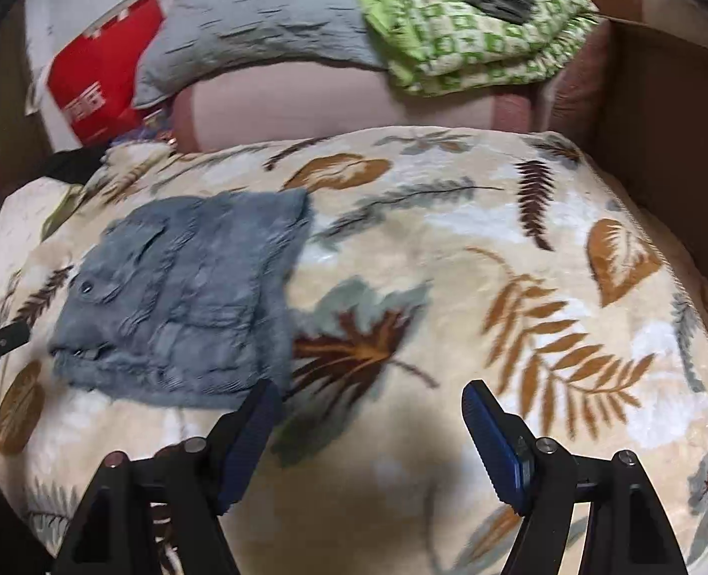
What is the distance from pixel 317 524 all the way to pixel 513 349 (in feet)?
0.569

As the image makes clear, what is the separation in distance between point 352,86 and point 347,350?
1.718 ft

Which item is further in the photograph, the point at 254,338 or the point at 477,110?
the point at 477,110

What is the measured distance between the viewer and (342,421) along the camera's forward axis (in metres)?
0.176

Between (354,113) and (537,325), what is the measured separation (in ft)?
1.697

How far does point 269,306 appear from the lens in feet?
0.624

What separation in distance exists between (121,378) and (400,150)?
0.468 metres

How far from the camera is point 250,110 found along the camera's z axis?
537 millimetres

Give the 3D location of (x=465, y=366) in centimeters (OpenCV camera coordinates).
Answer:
(7.5, 5.3, 19.3)

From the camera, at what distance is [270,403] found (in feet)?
0.358

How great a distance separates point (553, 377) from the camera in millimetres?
181

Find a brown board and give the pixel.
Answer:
(682, 123)

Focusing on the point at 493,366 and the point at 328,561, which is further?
the point at 493,366

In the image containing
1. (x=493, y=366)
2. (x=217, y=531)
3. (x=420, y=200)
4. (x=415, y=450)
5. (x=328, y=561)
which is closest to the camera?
(x=217, y=531)

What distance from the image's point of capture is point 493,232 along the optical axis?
0.294 m

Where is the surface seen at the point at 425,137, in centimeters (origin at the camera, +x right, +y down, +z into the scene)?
(12.5, -26.8, 49.4)

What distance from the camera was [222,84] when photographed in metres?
0.511

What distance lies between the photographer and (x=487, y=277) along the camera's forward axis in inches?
8.95
